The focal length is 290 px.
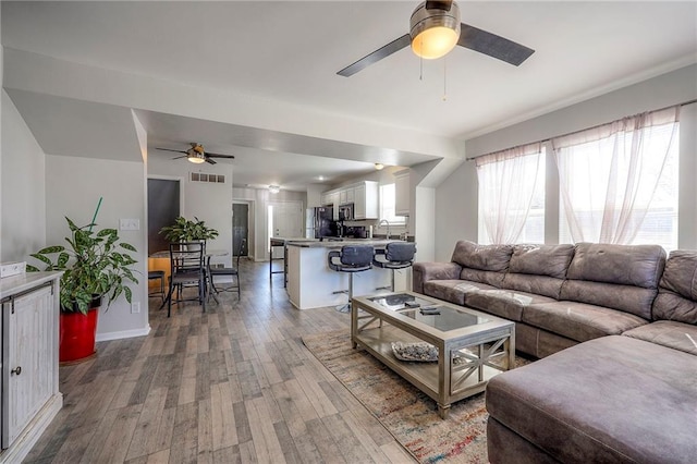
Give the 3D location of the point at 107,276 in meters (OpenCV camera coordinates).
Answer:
(-2.20, 0.40, 2.63)

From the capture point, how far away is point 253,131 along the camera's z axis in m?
3.25

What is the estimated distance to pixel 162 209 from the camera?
576cm

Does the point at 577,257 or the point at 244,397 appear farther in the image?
the point at 577,257

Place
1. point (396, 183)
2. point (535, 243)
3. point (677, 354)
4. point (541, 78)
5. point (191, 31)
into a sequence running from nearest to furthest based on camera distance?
point (677, 354) → point (191, 31) → point (541, 78) → point (535, 243) → point (396, 183)

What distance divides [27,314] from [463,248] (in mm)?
4201

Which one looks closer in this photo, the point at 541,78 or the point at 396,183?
the point at 541,78

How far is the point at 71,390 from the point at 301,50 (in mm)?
3049

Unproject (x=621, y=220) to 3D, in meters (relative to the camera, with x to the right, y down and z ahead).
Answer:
(2.67, -0.11, 2.82)

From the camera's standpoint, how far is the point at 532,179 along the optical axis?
3705 mm

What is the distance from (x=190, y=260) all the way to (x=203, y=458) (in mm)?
3751

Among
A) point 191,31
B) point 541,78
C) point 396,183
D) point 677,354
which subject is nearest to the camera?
point 677,354

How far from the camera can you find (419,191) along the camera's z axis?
5.05 metres

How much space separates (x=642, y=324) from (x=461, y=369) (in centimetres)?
152

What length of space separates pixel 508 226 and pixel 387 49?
3.09 meters

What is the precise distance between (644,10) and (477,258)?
2648 millimetres

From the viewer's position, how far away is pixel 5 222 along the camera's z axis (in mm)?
2180

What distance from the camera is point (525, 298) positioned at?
9.11ft

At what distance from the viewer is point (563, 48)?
229 centimetres

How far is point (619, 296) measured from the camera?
7.97ft

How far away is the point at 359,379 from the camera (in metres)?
2.20

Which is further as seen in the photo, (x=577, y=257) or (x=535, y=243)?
(x=535, y=243)

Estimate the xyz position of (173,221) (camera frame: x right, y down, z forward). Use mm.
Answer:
(-3528, -209, 5805)
